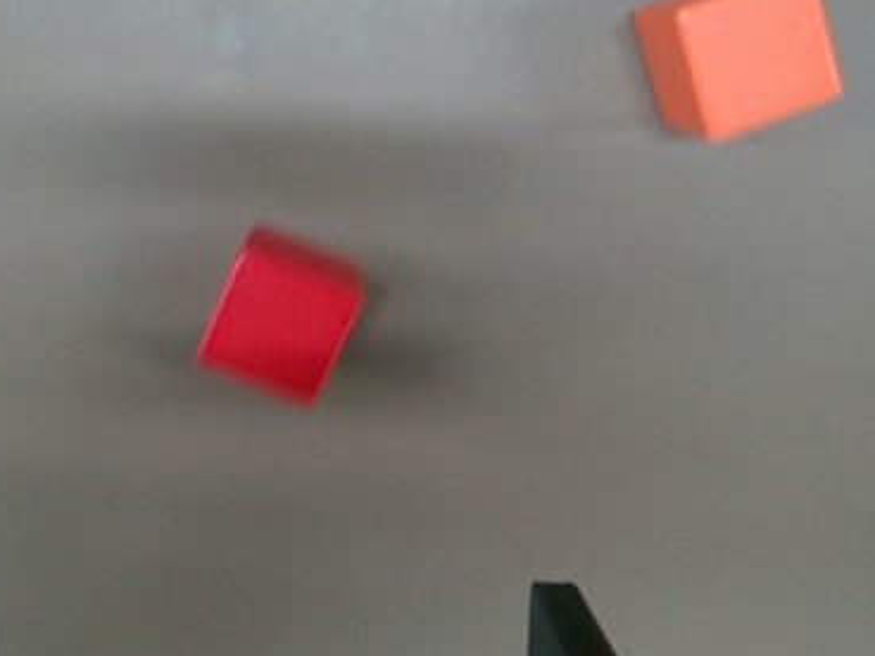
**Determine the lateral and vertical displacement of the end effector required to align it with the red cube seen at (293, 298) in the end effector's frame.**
Right: 1 mm, up: 31 mm

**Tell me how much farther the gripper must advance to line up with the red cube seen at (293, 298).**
179 mm

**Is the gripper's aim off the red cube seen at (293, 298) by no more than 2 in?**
Yes

